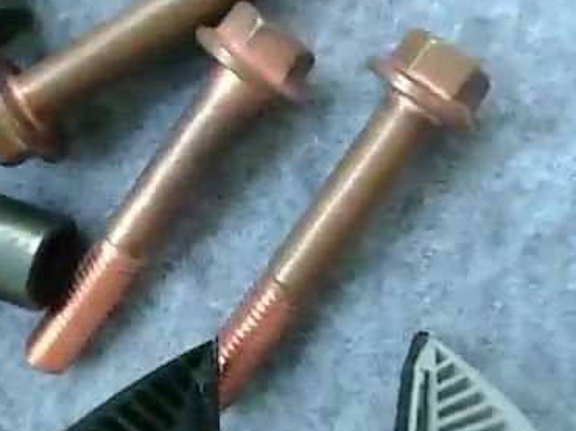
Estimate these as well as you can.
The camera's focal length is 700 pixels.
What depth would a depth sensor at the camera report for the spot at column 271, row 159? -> approximately 122mm
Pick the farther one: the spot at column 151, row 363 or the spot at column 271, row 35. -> the spot at column 151, row 363
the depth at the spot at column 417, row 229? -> approximately 121mm
